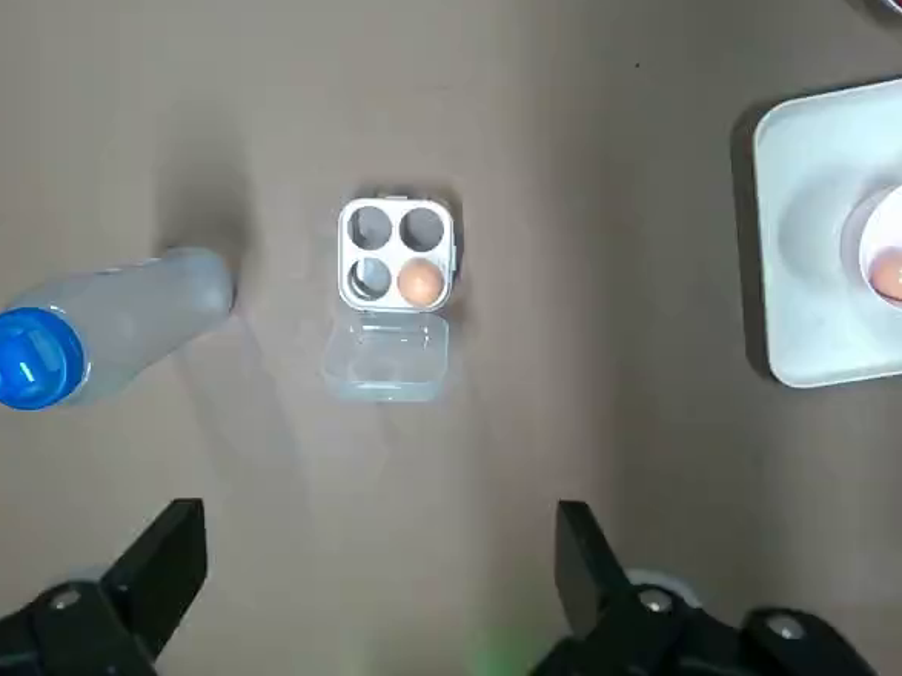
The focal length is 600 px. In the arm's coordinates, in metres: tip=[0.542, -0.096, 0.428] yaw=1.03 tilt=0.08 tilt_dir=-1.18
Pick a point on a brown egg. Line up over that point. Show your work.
Brown egg: pixel (421, 280)
Where the gripper would land: (434, 290)
Gap right in the image: about -0.011 m
Gap up in the image: about 0.009 m
Image right, in the arm's axes = (cos(yaw), sin(yaw)) = (cos(1.03), sin(1.03)) = (0.515, 0.857)
Image up, in the arm's axes = (-sin(yaw), cos(yaw)) = (-0.857, 0.515)
Move = gap right * image right + gap up * image up = -0.011 * (0.515, 0.857) + 0.009 * (-0.857, 0.515) = (-0.013, -0.005) m
Target = tip + move = (0.542, -0.096) + (-0.013, -0.005) = (0.529, -0.101) m
Distance to move = sqrt((-0.013)^2 + (-0.005)^2) = 0.014 m
Already lined up (within 0.02 m)? 0.014 < 0.02, so yes
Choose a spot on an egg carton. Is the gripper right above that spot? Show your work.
Egg carton: pixel (384, 231)
Where the gripper would land: (434, 290)
Gap right in the image: about -0.047 m
Gap up in the image: about 0.051 m
Image right, in the arm's axes = (cos(yaw), sin(yaw)) = (cos(1.03), sin(1.03)) = (0.515, 0.857)
Image up, in the arm's axes = (-sin(yaw), cos(yaw)) = (-0.857, 0.515)
Move = gap right * image right + gap up * image up = -0.047 * (0.515, 0.857) + 0.051 * (-0.857, 0.515) = (-0.068, -0.014) m
Target = tip + move = (0.542, -0.096) + (-0.068, -0.014) = (0.474, -0.110) m
Distance to move = sqrt((-0.068)^2 + (-0.014)^2) = 0.069 m
Lined up (within 0.02 m)? 0.069 >= 0.02, so no
